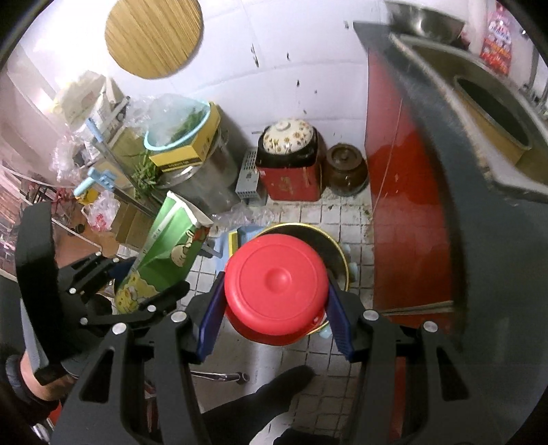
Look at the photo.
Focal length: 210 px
depth of the red cabinet located at 408,219
1: 37 cm 2: 159 cm 3: 61 cm 4: 98 cm
Answer: 1
What's the distance to the gold-rimmed bin located at 337,253 from the camera position?
1: 21 cm 2: 30 cm 3: 60 cm 4: 42 cm
Answer: 4
the tiled floor located at 346,236 further from lens than the red tub located at 276,282
1: Yes 2: No
Answer: 1
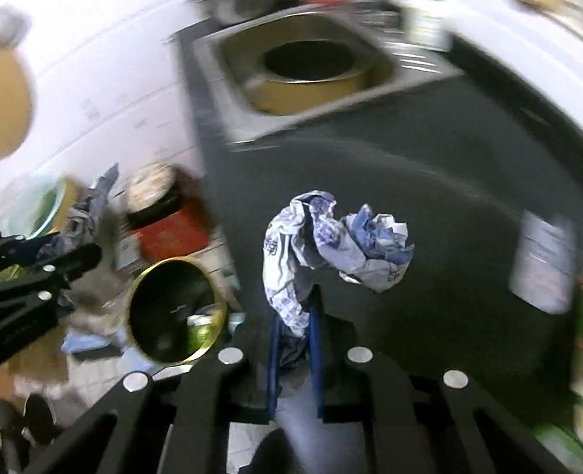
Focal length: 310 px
depth of the dark counter located at 444,194
1: 32 cm 2: 50 cm
Answer: 1
What's the distance to the white can located at 544,259 from the camera position?
1: 43 cm 2: 25 cm
Answer: 2
the spot at pixel 348,304 further from lens than the spot at pixel 141,135
1: No 2: Yes
Answer: 1
